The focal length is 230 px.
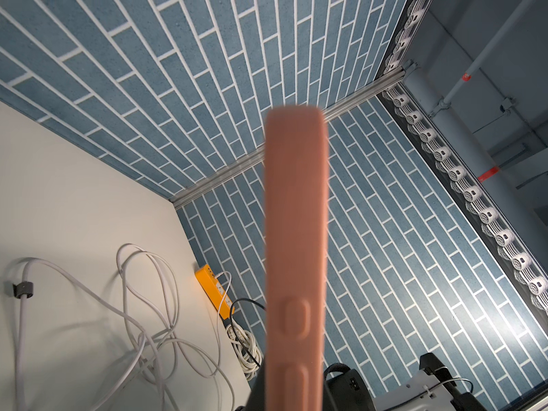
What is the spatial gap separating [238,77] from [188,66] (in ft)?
0.372

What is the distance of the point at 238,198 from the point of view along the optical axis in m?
0.801

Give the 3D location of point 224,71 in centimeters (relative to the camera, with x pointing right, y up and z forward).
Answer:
(-10.3, 26.1, 50.8)

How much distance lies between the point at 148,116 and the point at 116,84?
0.276ft

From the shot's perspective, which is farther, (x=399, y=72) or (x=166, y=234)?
(x=399, y=72)

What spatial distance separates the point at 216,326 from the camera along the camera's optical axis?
23.90 inches

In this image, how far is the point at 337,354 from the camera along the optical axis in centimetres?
64.8

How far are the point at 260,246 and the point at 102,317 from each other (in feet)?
1.574

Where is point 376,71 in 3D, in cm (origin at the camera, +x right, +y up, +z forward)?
(34.9, 42.2, 78.5)

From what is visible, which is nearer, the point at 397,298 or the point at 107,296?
the point at 107,296

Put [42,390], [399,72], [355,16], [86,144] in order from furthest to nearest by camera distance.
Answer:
1. [399,72]
2. [355,16]
3. [86,144]
4. [42,390]

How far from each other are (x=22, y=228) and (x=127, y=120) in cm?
28.4

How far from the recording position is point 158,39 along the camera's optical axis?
1.325 ft

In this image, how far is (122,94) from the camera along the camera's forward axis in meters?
0.449

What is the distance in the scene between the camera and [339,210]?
0.751 m

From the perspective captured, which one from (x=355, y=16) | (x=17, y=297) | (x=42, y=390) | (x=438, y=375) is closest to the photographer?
(x=42, y=390)

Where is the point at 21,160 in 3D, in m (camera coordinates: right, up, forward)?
(-0.332, 0.056, 0.331)

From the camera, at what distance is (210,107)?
569 mm

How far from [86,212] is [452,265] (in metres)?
0.916

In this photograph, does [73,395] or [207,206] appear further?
[207,206]

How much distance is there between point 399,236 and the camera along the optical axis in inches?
27.92

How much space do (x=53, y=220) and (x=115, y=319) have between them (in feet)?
0.489

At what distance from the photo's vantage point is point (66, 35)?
351 mm
